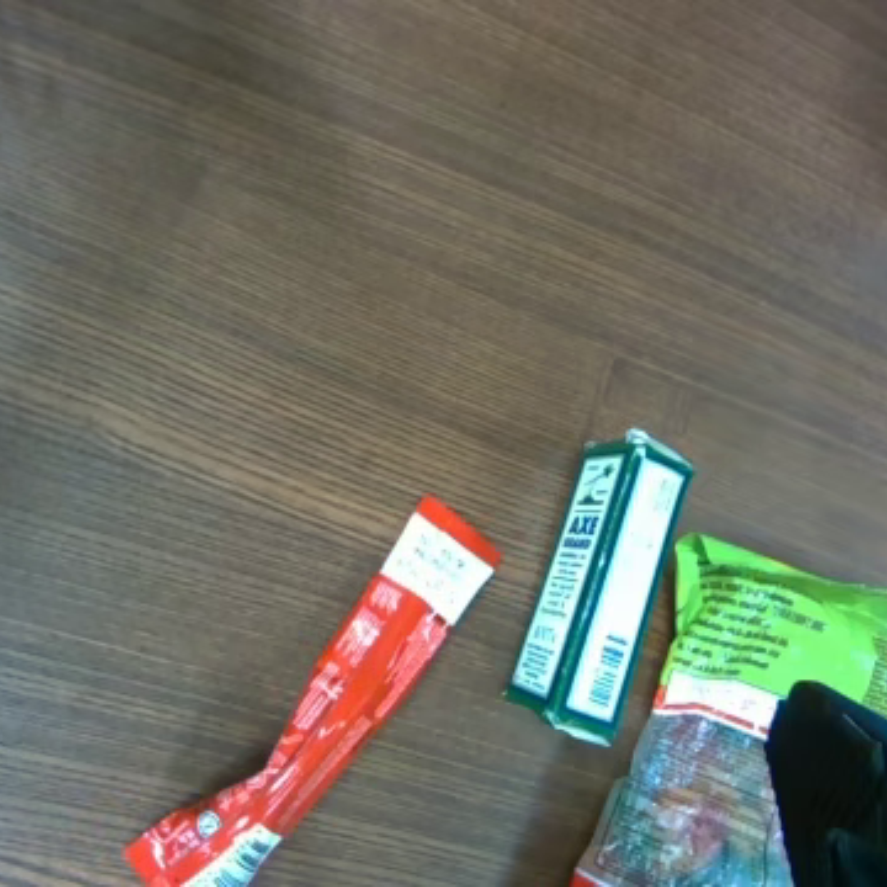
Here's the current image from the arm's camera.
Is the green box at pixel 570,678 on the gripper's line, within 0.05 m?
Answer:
no
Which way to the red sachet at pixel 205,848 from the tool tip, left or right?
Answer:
left
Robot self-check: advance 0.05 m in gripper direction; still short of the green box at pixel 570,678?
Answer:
yes
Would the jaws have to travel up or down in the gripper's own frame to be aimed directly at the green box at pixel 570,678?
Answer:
down
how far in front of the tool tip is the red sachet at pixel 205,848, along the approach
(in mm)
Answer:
89
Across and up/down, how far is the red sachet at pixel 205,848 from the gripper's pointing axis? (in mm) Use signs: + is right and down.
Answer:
(-51, 139)
